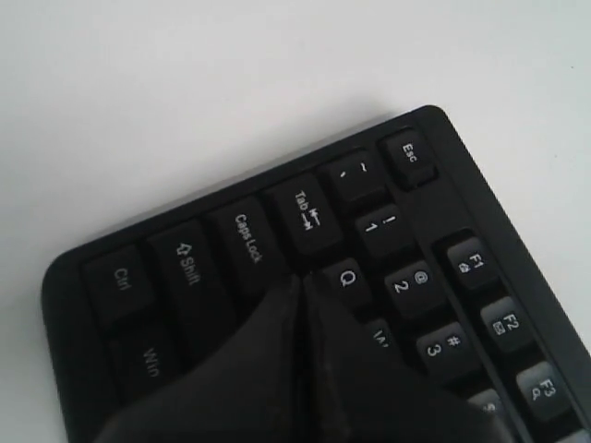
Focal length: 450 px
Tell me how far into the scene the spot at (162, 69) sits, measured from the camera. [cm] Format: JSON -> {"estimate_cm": 17.1}
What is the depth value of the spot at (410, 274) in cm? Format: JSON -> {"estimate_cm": 13.2}
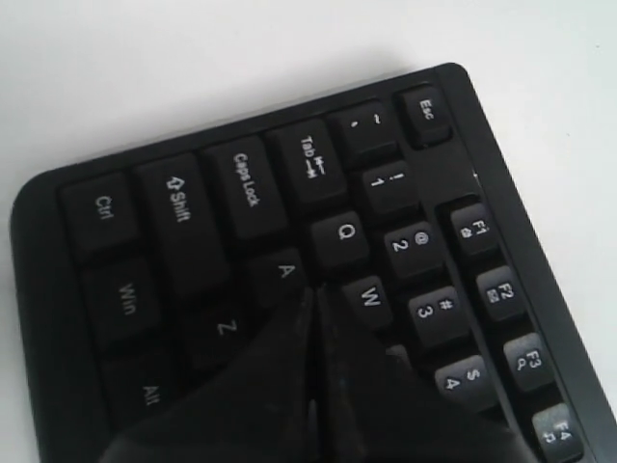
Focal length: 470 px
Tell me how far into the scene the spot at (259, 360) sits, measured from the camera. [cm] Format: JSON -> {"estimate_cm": 7.9}
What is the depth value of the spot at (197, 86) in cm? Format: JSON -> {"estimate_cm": 15.5}
